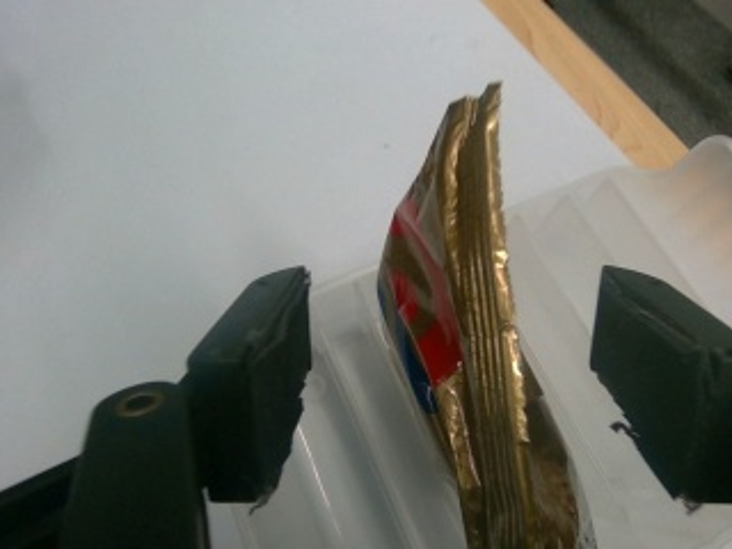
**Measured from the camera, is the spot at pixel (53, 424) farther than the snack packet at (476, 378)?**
Yes.

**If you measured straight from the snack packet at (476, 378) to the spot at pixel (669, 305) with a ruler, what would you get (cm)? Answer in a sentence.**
The distance from the snack packet at (476, 378) to the spot at pixel (669, 305) is 3.5 cm.

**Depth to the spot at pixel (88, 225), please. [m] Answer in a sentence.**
The range from the camera to the spot at pixel (88, 225) is 0.298 m.

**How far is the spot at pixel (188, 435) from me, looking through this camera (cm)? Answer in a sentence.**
The spot at pixel (188, 435) is at a depth of 6.3 cm.

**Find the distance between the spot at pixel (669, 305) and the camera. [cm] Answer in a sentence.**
The distance from the camera to the spot at pixel (669, 305) is 7.8 cm.

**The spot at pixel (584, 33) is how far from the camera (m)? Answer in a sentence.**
The camera sees the spot at pixel (584, 33) at a depth of 1.213 m.

